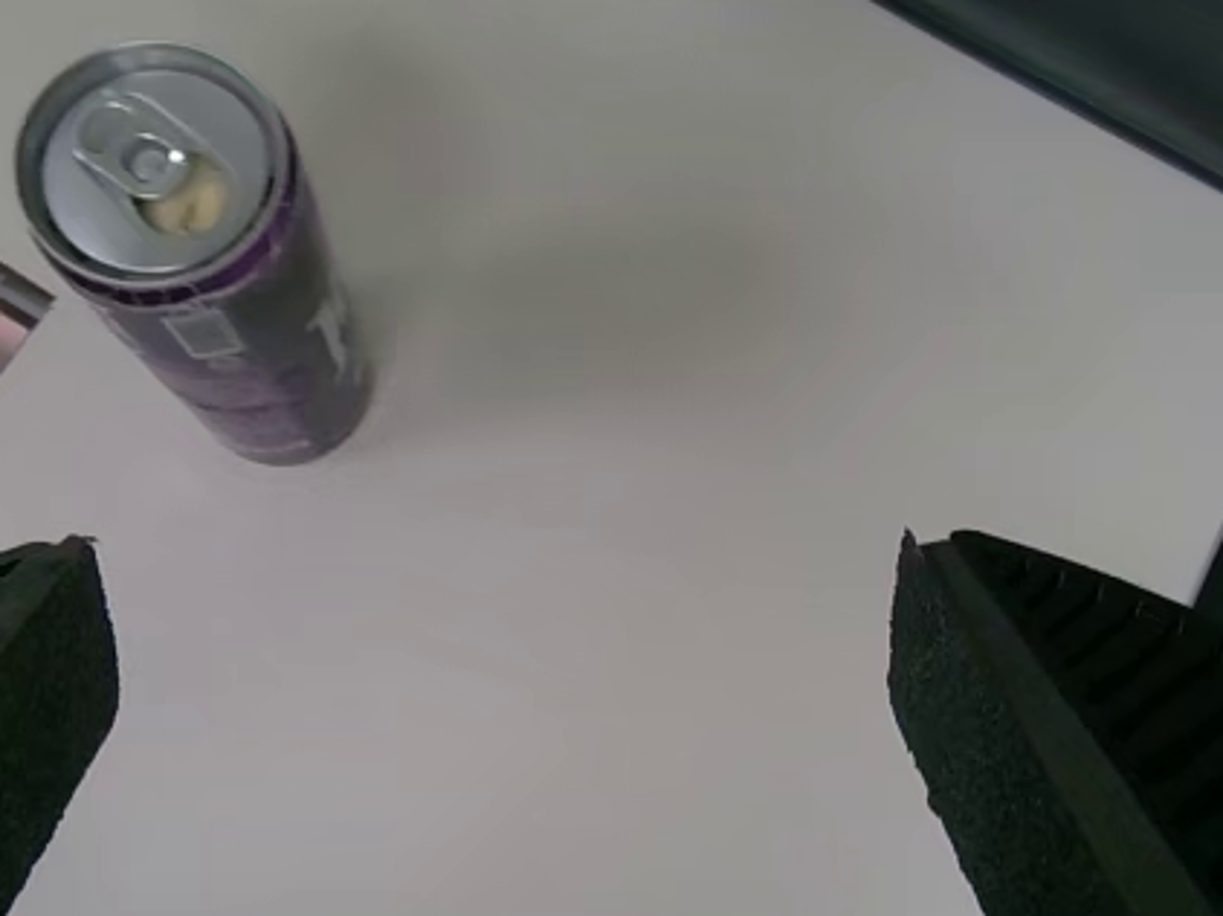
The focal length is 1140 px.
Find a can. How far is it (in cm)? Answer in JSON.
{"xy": [160, 175], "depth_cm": 22.9}
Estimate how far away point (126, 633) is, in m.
0.353
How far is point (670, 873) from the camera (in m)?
0.352
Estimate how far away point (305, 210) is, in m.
0.245
